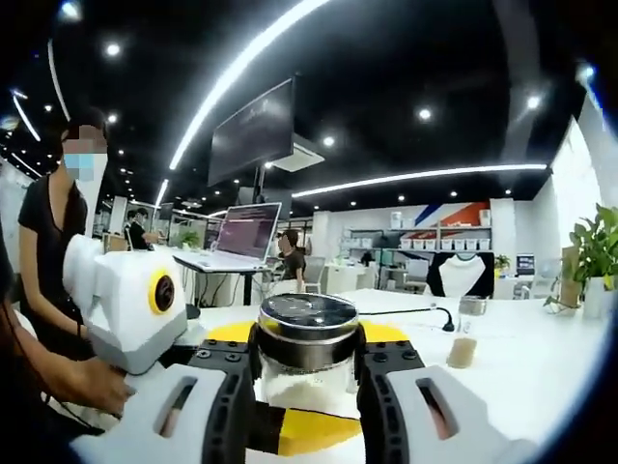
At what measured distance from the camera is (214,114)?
2.643 meters

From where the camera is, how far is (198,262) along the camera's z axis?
56.3 cm

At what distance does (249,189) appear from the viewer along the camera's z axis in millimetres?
2143

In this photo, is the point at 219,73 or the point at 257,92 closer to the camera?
the point at 219,73

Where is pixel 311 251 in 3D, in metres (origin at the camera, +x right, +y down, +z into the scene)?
(0.119, 0.591, 6.066)

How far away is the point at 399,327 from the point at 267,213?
60.5 centimetres

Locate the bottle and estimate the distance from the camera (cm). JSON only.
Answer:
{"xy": [309, 358], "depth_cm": 8.2}

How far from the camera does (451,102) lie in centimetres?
181.2

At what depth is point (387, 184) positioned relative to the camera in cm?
492.2

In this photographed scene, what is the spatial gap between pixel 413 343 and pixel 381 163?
4.172 metres

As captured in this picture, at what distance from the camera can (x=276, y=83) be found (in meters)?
2.089

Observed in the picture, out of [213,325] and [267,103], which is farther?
[267,103]

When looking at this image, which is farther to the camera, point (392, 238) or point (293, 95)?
point (392, 238)

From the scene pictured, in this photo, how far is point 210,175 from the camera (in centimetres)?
96.2

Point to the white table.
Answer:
(541, 358)

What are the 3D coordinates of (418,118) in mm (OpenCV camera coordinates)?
(1654, -1690, 2355)

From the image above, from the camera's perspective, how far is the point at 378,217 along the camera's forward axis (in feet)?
18.720

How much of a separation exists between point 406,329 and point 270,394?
0.491 meters

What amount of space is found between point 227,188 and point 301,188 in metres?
2.094
